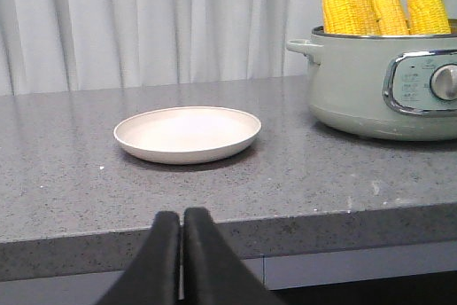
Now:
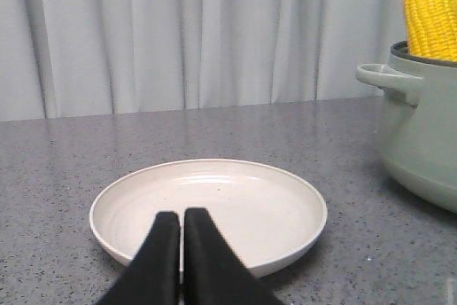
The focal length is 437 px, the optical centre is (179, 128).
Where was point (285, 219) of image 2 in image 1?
[237, 137]
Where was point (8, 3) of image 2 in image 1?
[41, 1]
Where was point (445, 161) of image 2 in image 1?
[334, 97]
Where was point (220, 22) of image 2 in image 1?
[205, 15]
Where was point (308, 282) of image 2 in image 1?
[244, 163]
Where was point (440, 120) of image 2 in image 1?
[331, 71]
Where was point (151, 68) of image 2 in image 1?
[151, 52]
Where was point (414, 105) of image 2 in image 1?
[319, 64]
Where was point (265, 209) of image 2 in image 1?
[226, 133]
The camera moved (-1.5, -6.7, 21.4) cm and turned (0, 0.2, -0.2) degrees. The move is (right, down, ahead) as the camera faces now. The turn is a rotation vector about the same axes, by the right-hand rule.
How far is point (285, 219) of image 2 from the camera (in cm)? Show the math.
Same point in image 1: (237, 137)
Lens distortion: small
Without the rotation = (237, 137) rotated by (0, -0.2, 0.2) degrees = (235, 137)
Parallax in y = 137 - 219 = -82 px
Pixels from centre = 137 - 128 = 9 px
Depth = (focal length × move down - pixels from centre × move ahead) / parallax = (437 × (-6.7) - 9 × 21.4) / (-82) = (-2927.9 - 192.6) / (-82) = -3120.5 / (-82) = 38.1 cm
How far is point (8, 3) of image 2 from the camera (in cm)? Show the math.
Same point in image 1: (41, 1)
Lens distortion: small
Without the rotation = (41, 1) rotated by (0, -0.2, 0.2) degrees = (40, 0)
Parallax in x = 40 - 8 = 32 px
Pixels from centre = 40 - 179 = -139 px
Depth = (focal length × move right - pixels from centre × move ahead) / parallax = (437 × (-1.5) - (-139) × 21.4) / 32 = (-655.5 - (-2974.6)) / 32 = 2319.1 / 32 = 72.5 cm
